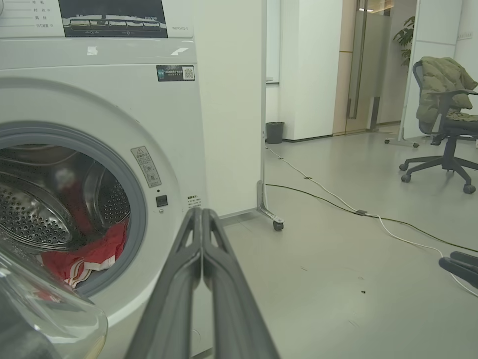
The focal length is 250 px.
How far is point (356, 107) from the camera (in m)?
3.59
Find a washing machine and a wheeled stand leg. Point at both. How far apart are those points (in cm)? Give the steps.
Washing machine: at (22, 75), depth ~ 31.6 cm
Wheeled stand leg: at (279, 223), depth ~ 126.6 cm
Gap across the image ~ 70.2 cm
Depth gap = 126.6 - 31.6 = 95.0 cm
Distance = sqrt(gap across the image**2 + depth gap**2) = sqrt(70.2**2 + 95.0**2) = 118.1 cm
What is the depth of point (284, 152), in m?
3.03
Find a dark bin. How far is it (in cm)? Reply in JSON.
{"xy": [272, 126], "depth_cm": 338.6}
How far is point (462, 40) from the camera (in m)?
2.58
